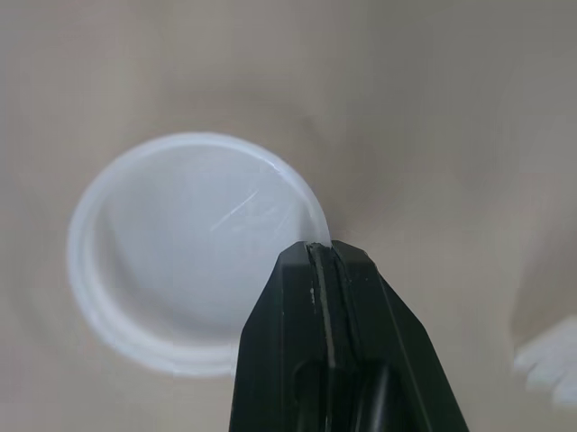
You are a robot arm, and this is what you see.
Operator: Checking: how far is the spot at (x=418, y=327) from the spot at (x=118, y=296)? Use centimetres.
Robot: Best guess: 8.2 cm.
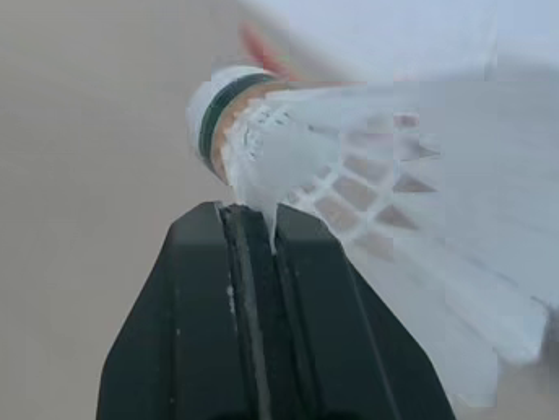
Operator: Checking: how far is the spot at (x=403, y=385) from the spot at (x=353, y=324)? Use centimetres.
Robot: Best guess: 0.7 cm.
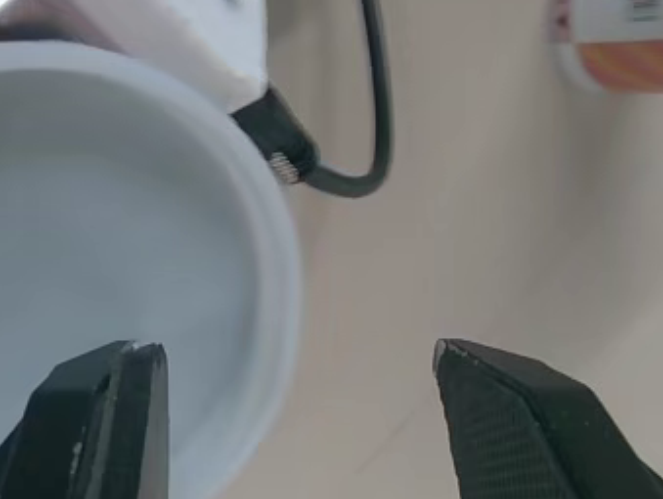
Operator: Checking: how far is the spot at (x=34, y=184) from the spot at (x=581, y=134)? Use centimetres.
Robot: Best guess: 29.2 cm.
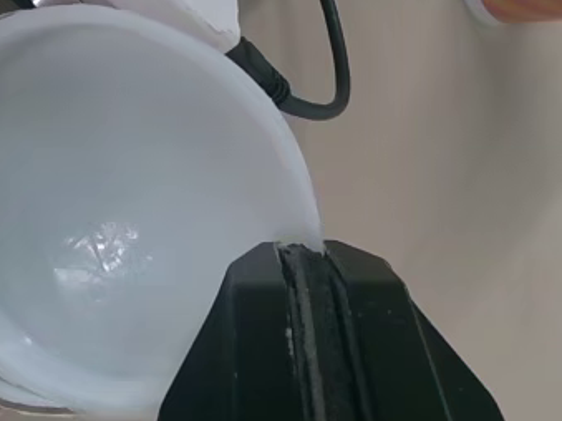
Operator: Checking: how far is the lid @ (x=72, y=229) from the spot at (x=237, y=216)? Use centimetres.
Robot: Best guess: 3.1 cm.
